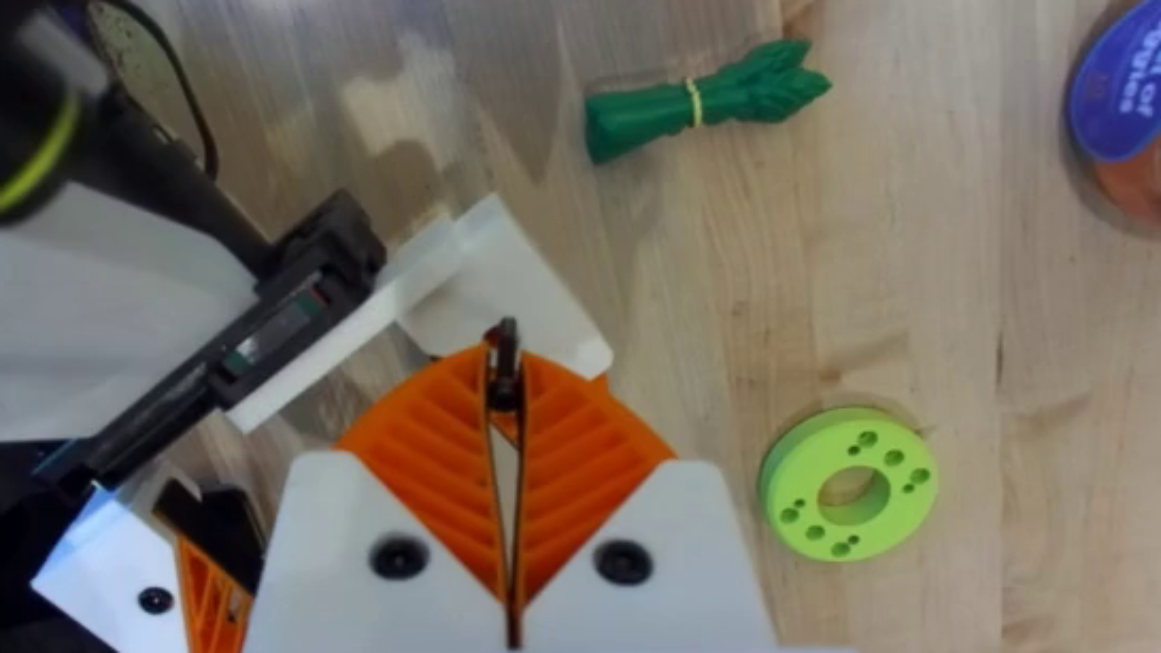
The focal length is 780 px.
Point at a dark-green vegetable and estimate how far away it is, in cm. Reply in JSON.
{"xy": [704, 98], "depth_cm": 33.2}
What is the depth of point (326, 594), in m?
0.113
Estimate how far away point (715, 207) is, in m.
0.372
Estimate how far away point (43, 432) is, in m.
0.172
